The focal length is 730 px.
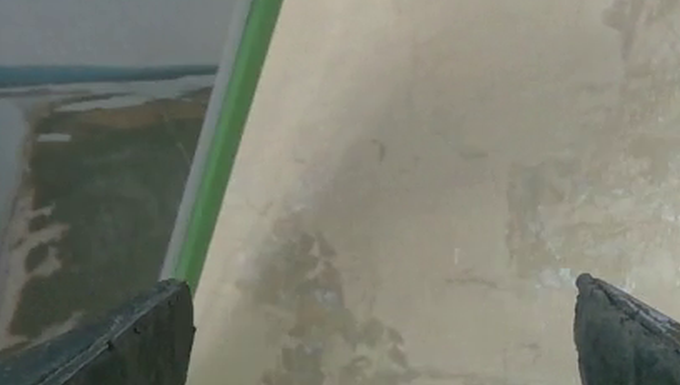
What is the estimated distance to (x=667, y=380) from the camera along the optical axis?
97mm

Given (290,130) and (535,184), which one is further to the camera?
(290,130)

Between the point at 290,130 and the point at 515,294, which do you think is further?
the point at 290,130

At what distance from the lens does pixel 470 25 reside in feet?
1.552

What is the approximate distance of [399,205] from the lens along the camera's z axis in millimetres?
485

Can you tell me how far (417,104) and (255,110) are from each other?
0.146 meters

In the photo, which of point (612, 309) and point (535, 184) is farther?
point (535, 184)

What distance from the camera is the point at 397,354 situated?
46.9cm

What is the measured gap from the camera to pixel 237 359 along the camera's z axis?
0.545 m

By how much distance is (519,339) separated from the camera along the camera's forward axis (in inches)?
16.65

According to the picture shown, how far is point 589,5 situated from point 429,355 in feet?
0.780

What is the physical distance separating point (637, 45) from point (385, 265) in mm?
210

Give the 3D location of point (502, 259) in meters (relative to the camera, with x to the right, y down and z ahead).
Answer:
(0.099, 0.040, 0.437)

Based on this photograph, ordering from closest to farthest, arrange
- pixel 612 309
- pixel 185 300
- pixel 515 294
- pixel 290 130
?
pixel 612 309
pixel 185 300
pixel 515 294
pixel 290 130

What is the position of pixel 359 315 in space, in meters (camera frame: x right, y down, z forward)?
(0.014, 0.083, 0.490)

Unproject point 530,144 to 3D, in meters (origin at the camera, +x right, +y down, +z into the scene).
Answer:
(0.117, -0.030, 0.437)

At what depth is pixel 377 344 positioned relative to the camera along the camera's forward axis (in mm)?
479

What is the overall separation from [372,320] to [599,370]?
35.9 cm

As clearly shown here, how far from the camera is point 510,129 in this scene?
0.446 metres

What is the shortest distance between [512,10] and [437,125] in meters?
0.089

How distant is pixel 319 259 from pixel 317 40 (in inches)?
6.50

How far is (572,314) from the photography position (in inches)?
16.04

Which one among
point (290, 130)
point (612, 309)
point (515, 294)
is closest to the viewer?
point (612, 309)
